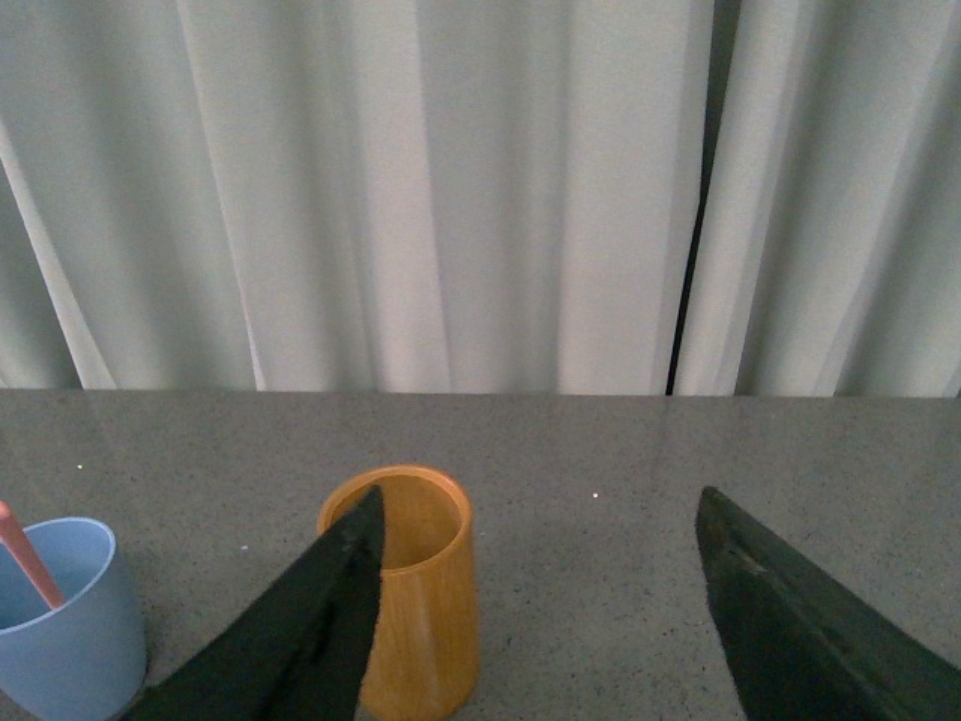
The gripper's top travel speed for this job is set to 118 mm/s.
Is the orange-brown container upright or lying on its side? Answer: It is standing upright.
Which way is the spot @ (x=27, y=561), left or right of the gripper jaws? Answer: Confirmed: left.
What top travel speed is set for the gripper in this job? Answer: 118 mm/s
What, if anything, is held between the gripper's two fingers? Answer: Nothing
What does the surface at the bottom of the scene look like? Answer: It is a flat, dark grey surface with a few small light specks.
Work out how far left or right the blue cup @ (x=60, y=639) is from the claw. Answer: That's 8.6 in to the left.
